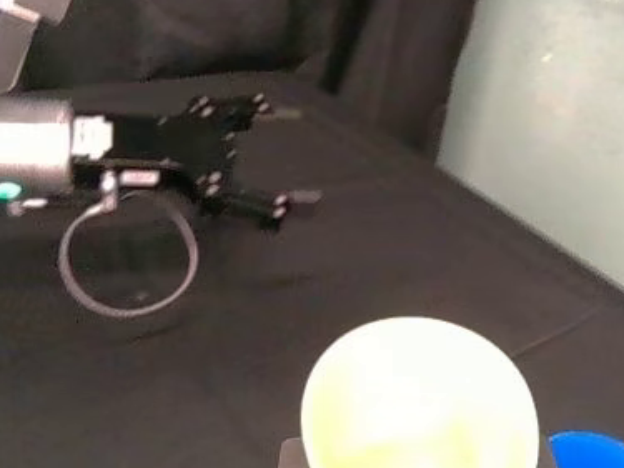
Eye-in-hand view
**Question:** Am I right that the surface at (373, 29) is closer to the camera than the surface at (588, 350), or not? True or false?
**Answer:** False.

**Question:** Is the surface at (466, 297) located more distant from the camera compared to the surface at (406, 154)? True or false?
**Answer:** False.

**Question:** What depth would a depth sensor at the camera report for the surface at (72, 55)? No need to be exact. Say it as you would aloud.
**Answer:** Eight hundred sixteen millimetres.

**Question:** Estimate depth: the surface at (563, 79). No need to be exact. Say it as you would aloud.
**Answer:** Eight hundred sixty-three millimetres.

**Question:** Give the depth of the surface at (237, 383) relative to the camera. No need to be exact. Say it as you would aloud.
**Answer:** Four hundred twenty millimetres.

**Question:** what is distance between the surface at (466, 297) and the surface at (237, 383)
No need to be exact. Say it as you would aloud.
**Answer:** Two hundred one millimetres.

